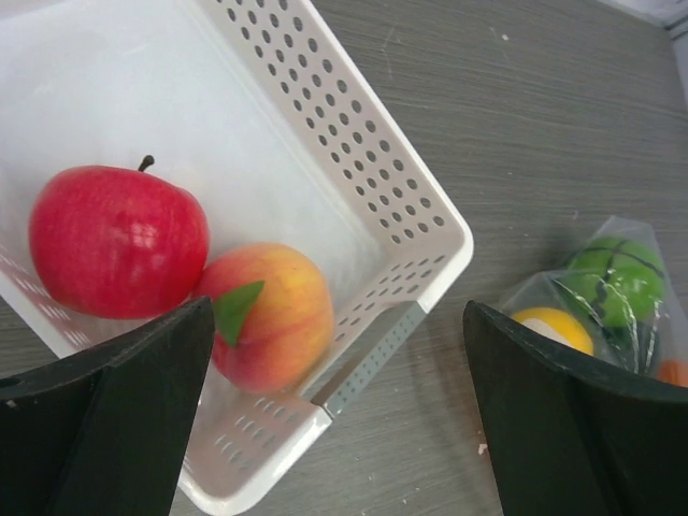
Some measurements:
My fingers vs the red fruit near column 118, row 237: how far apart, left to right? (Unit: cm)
left by 9.7 cm
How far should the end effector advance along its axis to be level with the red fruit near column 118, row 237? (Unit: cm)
4.2 cm
